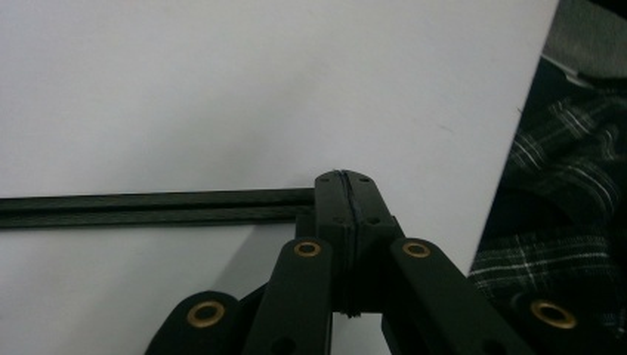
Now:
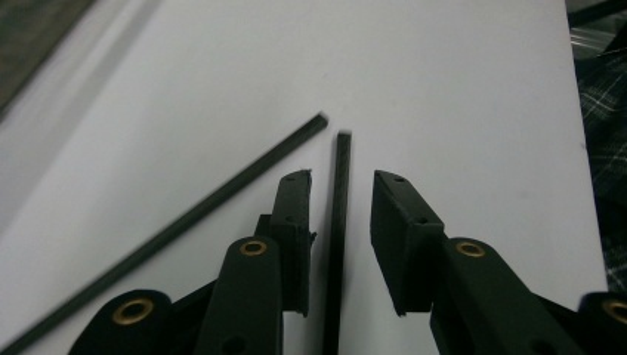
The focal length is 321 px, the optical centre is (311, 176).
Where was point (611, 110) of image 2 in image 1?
[587, 132]
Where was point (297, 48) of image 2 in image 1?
out of view
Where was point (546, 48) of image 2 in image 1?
[522, 25]
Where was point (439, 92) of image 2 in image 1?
[404, 27]
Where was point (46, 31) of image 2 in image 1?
out of view
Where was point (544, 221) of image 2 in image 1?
[454, 154]
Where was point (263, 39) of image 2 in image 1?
out of view
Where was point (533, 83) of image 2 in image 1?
[496, 48]
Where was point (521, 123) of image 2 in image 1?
[469, 74]
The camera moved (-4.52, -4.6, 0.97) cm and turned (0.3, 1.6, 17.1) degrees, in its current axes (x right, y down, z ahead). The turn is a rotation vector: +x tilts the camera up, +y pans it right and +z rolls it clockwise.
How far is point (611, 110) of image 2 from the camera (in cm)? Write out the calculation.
In image 1: (587, 132)
Lens distortion: small
With the camera's turn undone = (587, 132) rotated by (-0.3, -1.6, -17.1) degrees = (547, 59)
Parallax in x = 547 − 611 = -64 px
Pixels from centre = 547 − 311 = 236 px
Depth = (focal length × move right − pixels from centre × move ahead) ÷ parallax = (321 × (-4.52) − 236 × 0.97) ÷ (-64) = (-1450.92 − 228.92) ÷ (-64) = -1679.84 ÷ (-64) = 26.2 cm
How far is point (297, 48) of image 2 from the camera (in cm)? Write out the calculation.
In image 1: out of view, so can't triangulate
Depth by eye ≈ 16.7 cm
